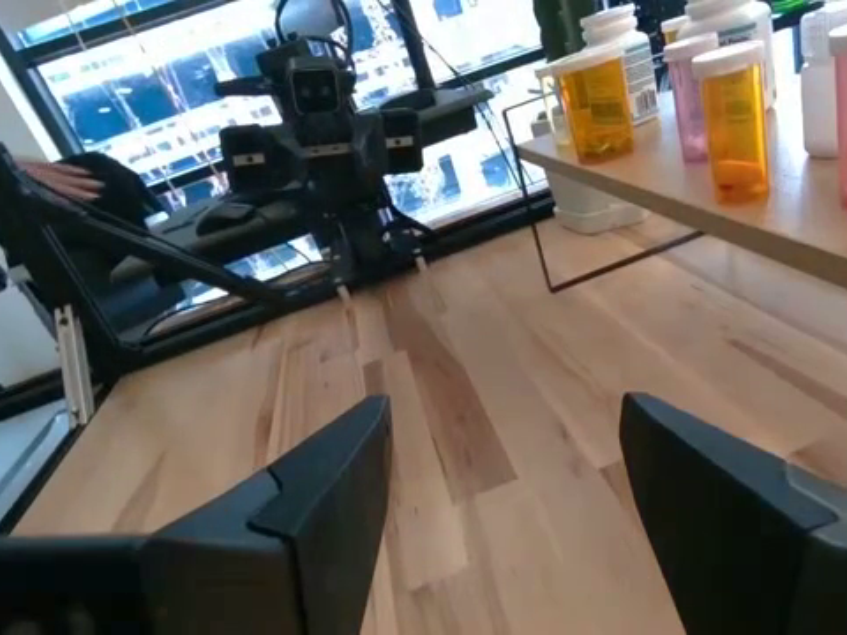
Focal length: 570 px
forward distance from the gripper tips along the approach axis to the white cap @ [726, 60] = 152 mm
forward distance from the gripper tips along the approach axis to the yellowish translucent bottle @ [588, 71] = 282 mm
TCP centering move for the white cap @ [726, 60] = 94 mm right, 73 mm up
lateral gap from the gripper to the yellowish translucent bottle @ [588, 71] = 66 mm right
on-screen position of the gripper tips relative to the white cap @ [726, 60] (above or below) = below
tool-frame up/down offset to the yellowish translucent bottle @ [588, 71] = 75 mm up
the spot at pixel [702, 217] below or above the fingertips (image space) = above
